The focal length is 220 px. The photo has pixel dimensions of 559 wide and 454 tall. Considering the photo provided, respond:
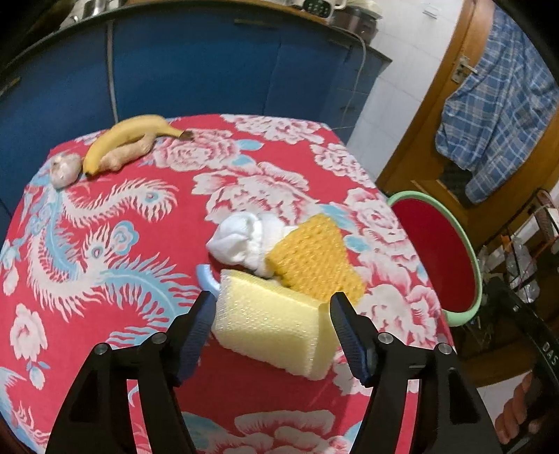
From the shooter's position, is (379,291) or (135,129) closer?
(379,291)

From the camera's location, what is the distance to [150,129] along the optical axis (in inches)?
9.46

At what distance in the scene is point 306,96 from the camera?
2.311ft

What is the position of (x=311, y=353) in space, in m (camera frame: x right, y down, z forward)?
(0.022, 0.070, 0.116)

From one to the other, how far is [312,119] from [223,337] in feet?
3.143

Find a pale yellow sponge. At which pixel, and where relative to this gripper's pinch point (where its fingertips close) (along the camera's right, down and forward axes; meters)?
[276, 325], offset (0.001, 0.015, -0.013)

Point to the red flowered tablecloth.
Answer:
(105, 244)

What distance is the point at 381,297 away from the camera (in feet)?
0.606

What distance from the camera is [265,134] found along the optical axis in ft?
1.017

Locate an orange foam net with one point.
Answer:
(314, 258)

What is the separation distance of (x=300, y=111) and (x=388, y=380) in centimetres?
90.2

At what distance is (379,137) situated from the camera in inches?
42.84

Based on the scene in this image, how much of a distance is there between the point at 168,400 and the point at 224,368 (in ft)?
0.303

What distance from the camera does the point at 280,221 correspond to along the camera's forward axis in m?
0.158

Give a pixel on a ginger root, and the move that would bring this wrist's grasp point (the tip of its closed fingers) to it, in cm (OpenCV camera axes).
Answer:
(133, 154), offset (-18.0, -14.2, 8.5)

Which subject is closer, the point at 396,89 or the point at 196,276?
the point at 196,276

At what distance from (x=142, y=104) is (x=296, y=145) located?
388 millimetres

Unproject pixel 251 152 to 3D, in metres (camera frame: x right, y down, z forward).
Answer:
(-0.032, -0.117, 0.273)

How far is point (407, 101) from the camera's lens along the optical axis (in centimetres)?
83.0

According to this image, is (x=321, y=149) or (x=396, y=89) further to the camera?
(x=396, y=89)

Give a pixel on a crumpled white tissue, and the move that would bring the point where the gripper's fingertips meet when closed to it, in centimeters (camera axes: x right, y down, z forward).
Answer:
[245, 238], offset (-1.8, -3.5, 0.2)

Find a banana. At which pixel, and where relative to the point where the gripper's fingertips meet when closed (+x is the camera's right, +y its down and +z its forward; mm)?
[129, 136], offset (-204, -179, 97)

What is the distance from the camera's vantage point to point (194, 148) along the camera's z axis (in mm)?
256
